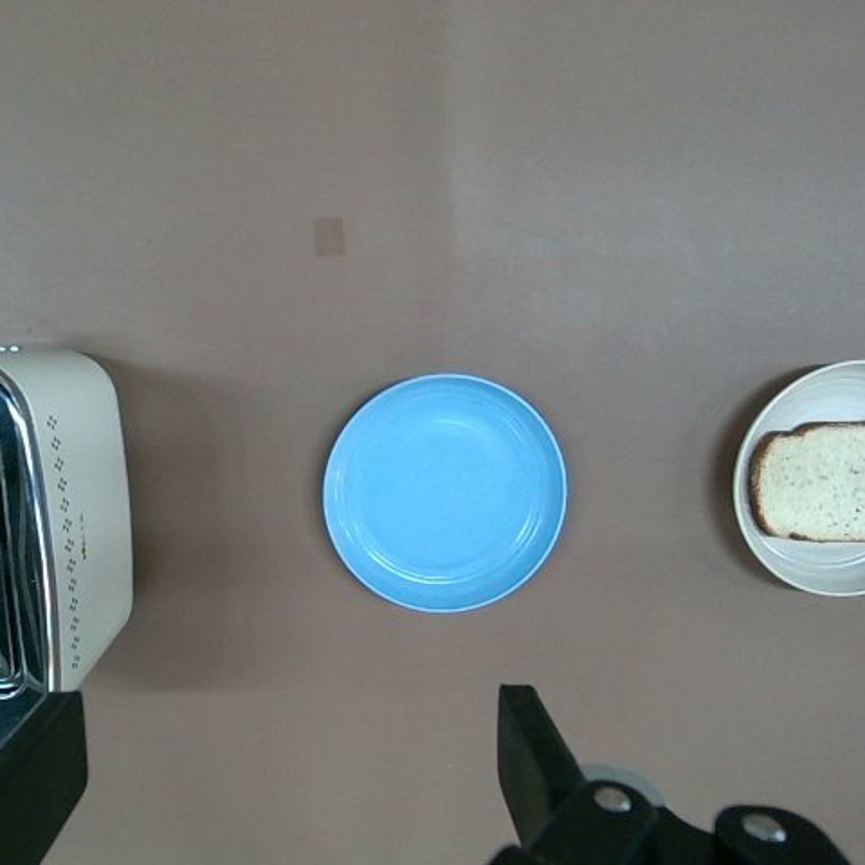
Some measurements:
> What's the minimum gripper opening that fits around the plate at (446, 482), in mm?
~200 mm.
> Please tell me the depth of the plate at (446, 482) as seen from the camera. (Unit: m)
~0.58 m.
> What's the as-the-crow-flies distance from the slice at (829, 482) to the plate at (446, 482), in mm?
~318 mm.
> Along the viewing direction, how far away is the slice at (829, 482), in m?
~0.57 m.
